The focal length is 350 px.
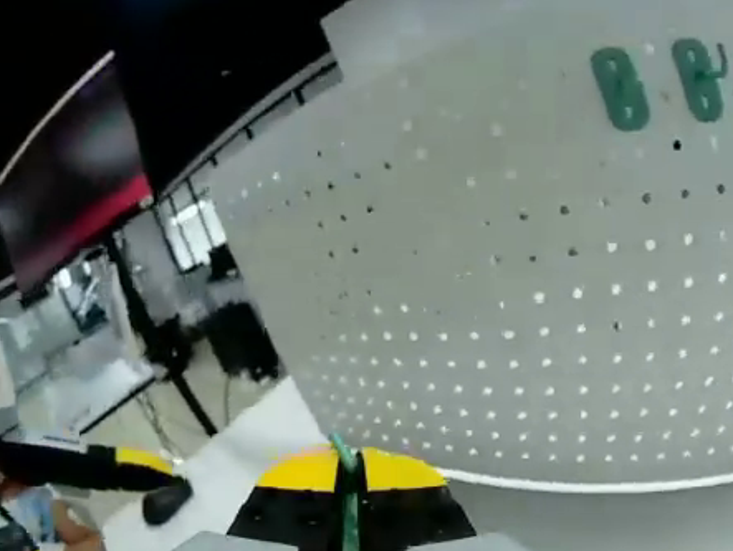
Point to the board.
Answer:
[657, 85]

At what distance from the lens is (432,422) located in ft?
0.999

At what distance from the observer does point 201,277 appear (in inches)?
190.16

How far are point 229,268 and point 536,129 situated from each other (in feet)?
9.290

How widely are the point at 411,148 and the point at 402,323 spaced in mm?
134

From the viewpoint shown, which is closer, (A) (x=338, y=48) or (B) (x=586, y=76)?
(B) (x=586, y=76)

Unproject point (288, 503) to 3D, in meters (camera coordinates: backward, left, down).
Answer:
(-0.068, 0.018, 0.053)

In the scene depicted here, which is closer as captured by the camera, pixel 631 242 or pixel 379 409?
pixel 631 242

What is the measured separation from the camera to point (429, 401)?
0.970 ft

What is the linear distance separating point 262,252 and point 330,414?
8.18 inches

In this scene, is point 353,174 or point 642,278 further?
point 353,174

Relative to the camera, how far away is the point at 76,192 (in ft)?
1.733

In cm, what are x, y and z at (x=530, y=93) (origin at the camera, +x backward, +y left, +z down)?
(-15.6, -8.9, -9.8)

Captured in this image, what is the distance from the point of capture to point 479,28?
6.01 inches

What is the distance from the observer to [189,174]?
522.6 centimetres

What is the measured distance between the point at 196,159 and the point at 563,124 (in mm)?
5879

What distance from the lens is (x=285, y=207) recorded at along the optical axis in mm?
291

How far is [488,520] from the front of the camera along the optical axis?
25.3 centimetres
